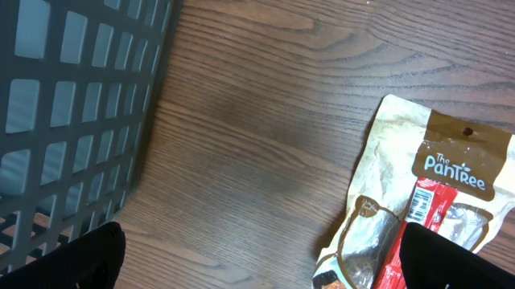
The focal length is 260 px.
Q1. Determine the lateral and vertical displacement of the end effector required to align it with the grey basket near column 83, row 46 in the gripper's own frame.
(a) 9.3 centimetres right / 5.9 centimetres up
(b) 9.3 centimetres left / 5.9 centimetres down
(c) 9.3 centimetres left / 5.9 centimetres up
(d) 9.3 centimetres right / 5.9 centimetres down
A1. (c)

Q2. Quick check: fingertips to the grey basket, along the approach axis, how far?
(a) 5.3 centimetres
(b) 7.6 centimetres
A2. (b)

